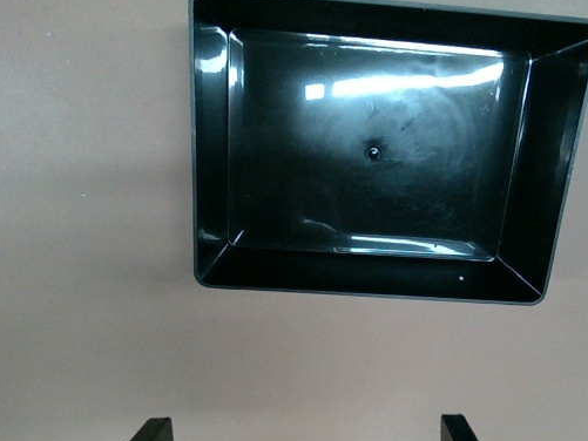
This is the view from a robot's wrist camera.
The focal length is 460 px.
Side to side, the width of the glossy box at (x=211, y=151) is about 33 centimeters.
